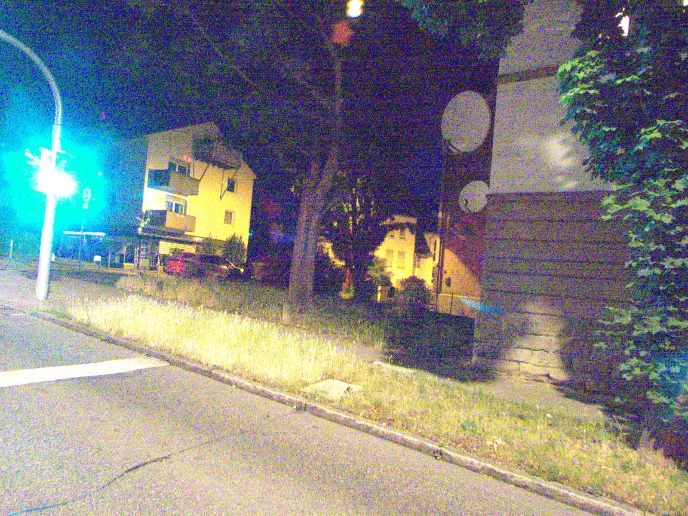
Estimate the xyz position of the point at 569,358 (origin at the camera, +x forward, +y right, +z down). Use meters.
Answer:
(6.64, 3.48, 1.50)

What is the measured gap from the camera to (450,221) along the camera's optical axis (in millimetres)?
22346

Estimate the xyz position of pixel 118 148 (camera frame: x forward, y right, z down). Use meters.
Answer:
(30.84, -16.57, -7.74)

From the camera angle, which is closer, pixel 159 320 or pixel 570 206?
pixel 570 206

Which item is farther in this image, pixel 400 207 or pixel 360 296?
pixel 400 207

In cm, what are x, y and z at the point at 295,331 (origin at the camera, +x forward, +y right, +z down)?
(895, -104, 151)

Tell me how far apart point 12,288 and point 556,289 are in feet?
40.1

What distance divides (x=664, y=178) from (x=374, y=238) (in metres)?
17.9

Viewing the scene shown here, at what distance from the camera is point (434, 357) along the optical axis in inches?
311

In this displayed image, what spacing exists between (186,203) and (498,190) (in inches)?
1141

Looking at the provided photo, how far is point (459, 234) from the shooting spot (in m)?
21.6

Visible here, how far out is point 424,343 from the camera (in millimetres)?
8784

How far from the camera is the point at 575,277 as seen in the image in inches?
265

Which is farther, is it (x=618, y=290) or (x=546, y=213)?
(x=546, y=213)

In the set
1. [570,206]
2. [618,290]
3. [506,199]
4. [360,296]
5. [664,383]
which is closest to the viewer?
[664,383]

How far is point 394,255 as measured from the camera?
42.0 metres

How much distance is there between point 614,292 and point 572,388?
154 centimetres

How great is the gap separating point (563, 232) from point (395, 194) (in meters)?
14.7

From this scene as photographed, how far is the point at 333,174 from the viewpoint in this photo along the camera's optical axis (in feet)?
38.1

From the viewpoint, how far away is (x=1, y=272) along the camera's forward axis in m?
13.2

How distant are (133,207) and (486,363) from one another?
28.5 metres

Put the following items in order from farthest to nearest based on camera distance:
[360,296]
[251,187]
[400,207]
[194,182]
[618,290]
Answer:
[251,187] > [194,182] > [400,207] > [360,296] > [618,290]

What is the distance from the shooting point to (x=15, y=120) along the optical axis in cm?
2310
